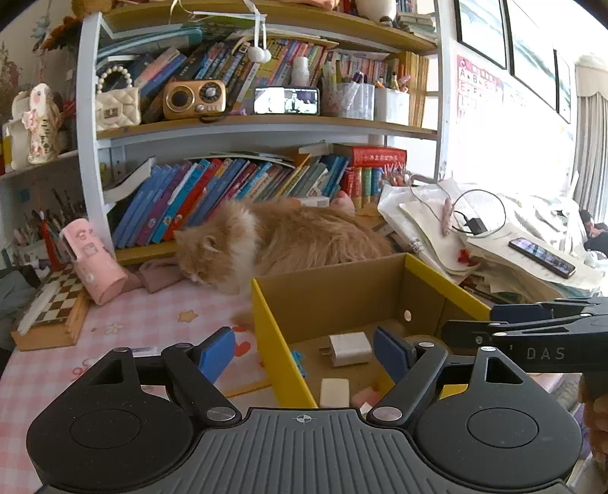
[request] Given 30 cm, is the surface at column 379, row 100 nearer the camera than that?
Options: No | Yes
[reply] No
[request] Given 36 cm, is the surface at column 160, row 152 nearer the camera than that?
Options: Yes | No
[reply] No
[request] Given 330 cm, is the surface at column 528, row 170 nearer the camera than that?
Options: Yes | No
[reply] Yes
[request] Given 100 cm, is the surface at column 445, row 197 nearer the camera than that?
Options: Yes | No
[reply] Yes
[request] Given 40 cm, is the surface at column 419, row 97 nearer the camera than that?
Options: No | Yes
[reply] No
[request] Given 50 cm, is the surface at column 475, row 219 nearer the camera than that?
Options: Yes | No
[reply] No
